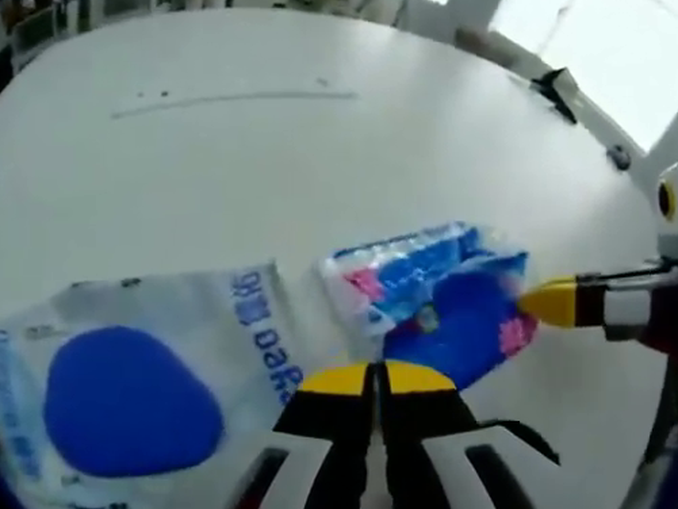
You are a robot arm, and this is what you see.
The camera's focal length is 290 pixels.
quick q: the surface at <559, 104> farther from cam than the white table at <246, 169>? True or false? True
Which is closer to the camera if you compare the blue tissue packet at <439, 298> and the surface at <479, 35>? The blue tissue packet at <439, 298>
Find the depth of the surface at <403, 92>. 14.8 inches
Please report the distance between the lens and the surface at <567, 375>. 6.5 inches
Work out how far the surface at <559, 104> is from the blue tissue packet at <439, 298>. 55.4 inches
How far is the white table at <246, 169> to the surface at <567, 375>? 12.2 inches
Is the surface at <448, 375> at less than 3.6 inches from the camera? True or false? False
